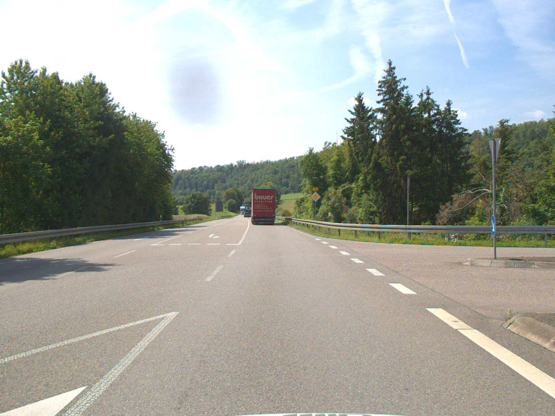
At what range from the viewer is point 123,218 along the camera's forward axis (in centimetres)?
4703

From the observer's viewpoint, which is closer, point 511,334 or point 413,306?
point 511,334

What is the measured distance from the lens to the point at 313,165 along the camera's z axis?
68.2 metres

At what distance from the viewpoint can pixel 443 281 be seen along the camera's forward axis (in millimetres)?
11953

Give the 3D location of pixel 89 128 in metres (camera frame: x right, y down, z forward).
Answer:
(-11.29, -4.58, 34.32)

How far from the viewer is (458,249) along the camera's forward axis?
68.0 feet

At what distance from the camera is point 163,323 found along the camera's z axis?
7462 millimetres

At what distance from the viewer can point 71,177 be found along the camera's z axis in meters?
34.8

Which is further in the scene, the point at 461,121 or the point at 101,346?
the point at 461,121

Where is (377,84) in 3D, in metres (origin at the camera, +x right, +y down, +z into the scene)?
(7.74, -9.15, 43.38)

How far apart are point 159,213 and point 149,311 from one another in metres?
53.9

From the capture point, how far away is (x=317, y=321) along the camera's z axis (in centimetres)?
757

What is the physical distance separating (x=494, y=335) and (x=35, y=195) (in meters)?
30.0

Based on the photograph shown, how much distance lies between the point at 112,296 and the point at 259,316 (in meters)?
3.08

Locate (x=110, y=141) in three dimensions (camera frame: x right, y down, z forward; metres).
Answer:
(-11.27, -4.27, 38.56)

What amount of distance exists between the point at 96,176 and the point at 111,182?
223 inches

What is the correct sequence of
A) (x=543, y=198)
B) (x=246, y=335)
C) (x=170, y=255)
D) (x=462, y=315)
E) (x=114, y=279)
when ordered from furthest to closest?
1. (x=543, y=198)
2. (x=170, y=255)
3. (x=114, y=279)
4. (x=462, y=315)
5. (x=246, y=335)

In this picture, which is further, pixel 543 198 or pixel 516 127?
pixel 516 127

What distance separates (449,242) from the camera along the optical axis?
2435cm

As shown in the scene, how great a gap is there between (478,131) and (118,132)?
128 ft

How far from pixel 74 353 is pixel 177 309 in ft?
8.13

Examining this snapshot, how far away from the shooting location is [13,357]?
5.74 metres

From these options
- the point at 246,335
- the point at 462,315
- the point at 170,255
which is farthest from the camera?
the point at 170,255
